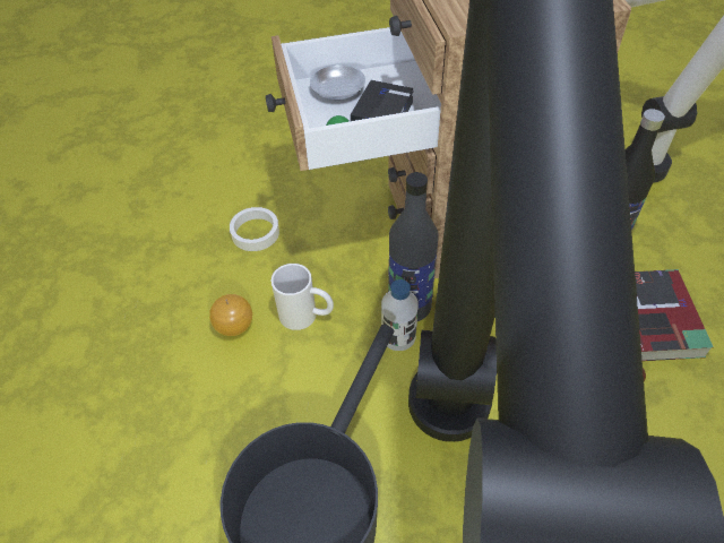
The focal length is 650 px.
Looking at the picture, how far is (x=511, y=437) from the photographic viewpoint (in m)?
0.319

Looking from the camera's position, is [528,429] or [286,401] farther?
[286,401]

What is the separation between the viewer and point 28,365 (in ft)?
3.552

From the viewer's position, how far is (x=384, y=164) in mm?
1368

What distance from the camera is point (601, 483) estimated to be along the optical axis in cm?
29.6

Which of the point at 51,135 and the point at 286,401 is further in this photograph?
the point at 51,135

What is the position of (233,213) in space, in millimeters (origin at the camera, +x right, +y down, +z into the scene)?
(-256, -116, 1291)

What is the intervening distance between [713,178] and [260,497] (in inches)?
42.34

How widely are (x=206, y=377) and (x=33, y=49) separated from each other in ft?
3.733

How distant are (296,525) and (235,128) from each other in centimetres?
89.3

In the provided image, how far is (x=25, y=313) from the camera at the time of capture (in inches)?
45.26

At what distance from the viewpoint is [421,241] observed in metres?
0.964

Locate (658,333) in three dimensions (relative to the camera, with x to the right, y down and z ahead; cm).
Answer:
(48.4, 10.0, 105.4)

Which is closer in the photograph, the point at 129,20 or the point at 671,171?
the point at 671,171

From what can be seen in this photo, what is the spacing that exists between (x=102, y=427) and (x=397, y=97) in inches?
26.92

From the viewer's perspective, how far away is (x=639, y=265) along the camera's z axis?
1.183 meters

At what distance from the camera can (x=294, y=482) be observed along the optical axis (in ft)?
3.095
